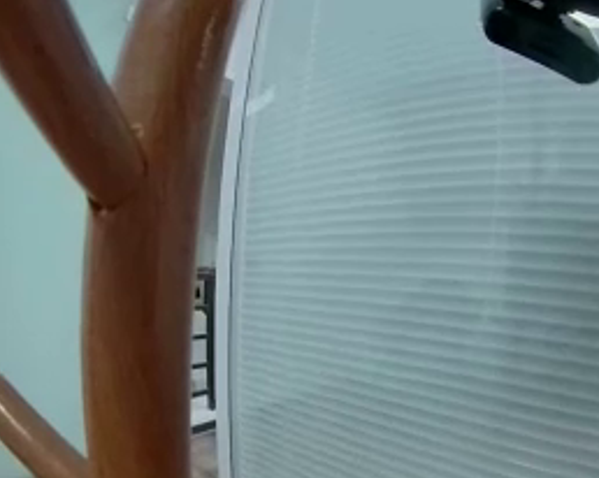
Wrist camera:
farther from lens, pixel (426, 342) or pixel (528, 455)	pixel (426, 342)
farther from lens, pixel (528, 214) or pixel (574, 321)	pixel (528, 214)
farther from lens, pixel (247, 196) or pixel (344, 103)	pixel (247, 196)
